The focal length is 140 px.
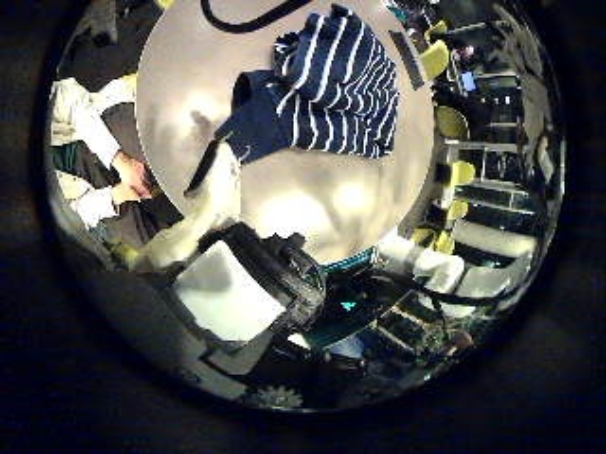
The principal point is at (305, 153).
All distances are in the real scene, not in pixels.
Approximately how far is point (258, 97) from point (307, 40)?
0.297 ft

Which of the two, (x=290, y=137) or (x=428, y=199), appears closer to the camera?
(x=290, y=137)

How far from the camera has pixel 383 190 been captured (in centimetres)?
32.6

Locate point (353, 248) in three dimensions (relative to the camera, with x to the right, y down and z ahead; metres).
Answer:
(0.116, 0.232, 0.297)

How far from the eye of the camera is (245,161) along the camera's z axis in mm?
171

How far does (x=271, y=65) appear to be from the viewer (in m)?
0.20

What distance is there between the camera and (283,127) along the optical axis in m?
0.16

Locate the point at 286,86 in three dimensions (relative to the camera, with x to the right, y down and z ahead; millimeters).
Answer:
(-19, -71, 142)

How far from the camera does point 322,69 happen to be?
0.469 ft

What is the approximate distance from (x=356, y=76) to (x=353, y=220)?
0.28 meters

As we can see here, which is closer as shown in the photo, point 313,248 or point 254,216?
point 254,216

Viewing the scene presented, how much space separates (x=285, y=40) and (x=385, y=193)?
39.3 cm

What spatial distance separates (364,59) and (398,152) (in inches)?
11.10

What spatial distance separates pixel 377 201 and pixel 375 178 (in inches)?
2.45

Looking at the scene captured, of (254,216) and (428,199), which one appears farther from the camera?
(428,199)

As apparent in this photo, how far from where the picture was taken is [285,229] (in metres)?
0.22

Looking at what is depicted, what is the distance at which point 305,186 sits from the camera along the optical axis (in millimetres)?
235

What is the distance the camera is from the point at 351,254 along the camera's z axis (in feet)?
0.97

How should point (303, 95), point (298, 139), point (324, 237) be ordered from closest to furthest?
1. point (303, 95)
2. point (298, 139)
3. point (324, 237)

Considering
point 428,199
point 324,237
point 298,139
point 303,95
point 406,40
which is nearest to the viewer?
point 303,95

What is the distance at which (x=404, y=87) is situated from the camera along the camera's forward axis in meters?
0.36

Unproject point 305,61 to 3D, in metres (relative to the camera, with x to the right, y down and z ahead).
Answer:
(0.001, -0.095, 0.133)

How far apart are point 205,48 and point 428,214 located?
372.2 cm
